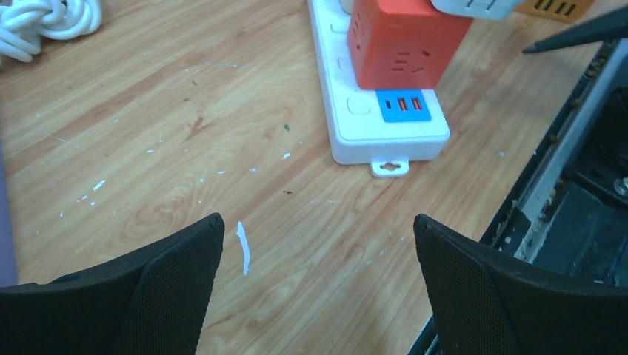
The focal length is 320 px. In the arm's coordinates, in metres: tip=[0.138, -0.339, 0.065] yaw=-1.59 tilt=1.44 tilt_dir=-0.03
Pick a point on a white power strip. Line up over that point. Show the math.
White power strip: at (380, 140)
Spot straight below the gripper: (312, 258)
Error right in the image ~ 0.040 m
Error up in the image ~ 0.069 m
Image right, in the arm's axes = (cos(yaw), sin(yaw)) = (cos(-1.59), sin(-1.59)) = (-0.019, -1.000)
Image up, in the arm's axes = (-sin(yaw), cos(yaw)) = (1.000, -0.019)
Move = error right * image right + error up * image up = 0.040 * (-0.019, -1.000) + 0.069 * (1.000, -0.019) = (0.068, -0.041) m
Target = tip + move = (0.138, -0.339) + (0.068, -0.041) = (0.206, -0.380) m
Length of the move = sqrt(0.068**2 + (-0.041)**2) = 0.079 m
Lined up before moving (within 0.02 m)? 0.079 >= 0.02, so no
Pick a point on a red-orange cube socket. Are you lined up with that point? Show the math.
Red-orange cube socket: at (406, 37)
Spot straight below the gripper: (312, 258)
Error right in the image ~ 0.049 m
Error up in the image ~ 0.109 m
Image right, in the arm's axes = (cos(yaw), sin(yaw)) = (cos(-1.59), sin(-1.59)) = (-0.019, -1.000)
Image up, in the arm's axes = (-sin(yaw), cos(yaw)) = (1.000, -0.019)
Move = error right * image right + error up * image up = 0.049 * (-0.019, -1.000) + 0.109 * (1.000, -0.019) = (0.108, -0.051) m
Target = tip + move = (0.138, -0.339) + (0.108, -0.051) = (0.246, -0.390) m
Length of the move = sqrt(0.108**2 + (-0.051)**2) = 0.119 m
Lined up (within 0.02 m)? 0.119 >= 0.02, so no
